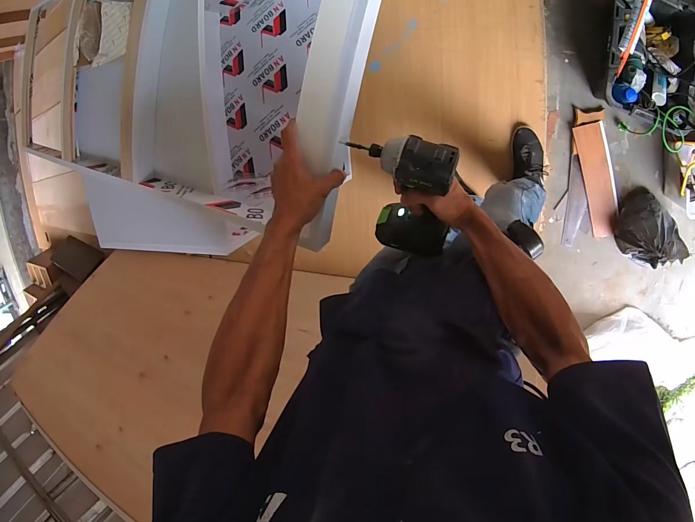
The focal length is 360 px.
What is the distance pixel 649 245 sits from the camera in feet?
2.742

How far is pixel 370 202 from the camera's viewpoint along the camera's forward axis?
1251mm

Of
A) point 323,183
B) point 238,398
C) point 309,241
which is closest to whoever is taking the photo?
point 238,398

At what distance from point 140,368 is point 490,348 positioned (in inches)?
52.68

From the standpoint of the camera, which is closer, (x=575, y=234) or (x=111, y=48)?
(x=111, y=48)

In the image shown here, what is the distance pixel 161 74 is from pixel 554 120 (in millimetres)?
1135

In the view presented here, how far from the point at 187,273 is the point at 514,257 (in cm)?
159.3

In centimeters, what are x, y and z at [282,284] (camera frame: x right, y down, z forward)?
(-7.9, 2.8, 42.7)

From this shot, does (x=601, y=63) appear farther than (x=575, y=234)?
No

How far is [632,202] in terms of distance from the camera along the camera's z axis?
0.933 metres

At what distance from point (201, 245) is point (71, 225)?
1.844 meters

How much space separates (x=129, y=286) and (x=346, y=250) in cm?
115.4

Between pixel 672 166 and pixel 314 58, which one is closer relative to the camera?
pixel 314 58

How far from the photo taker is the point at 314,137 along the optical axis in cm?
47.5

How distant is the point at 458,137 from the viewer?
109.5 cm

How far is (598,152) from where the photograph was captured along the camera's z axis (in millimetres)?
935

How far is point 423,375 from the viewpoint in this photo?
1.094 ft

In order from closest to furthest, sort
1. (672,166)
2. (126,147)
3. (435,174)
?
(435,174) < (126,147) < (672,166)

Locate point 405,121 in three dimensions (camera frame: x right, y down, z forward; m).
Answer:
(0.192, -0.476, 1.145)

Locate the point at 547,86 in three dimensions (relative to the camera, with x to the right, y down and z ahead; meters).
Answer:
(0.624, -0.569, 0.914)

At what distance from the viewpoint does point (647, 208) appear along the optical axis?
86.6 centimetres

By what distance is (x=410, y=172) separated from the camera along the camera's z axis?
0.437 m

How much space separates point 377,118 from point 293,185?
839mm
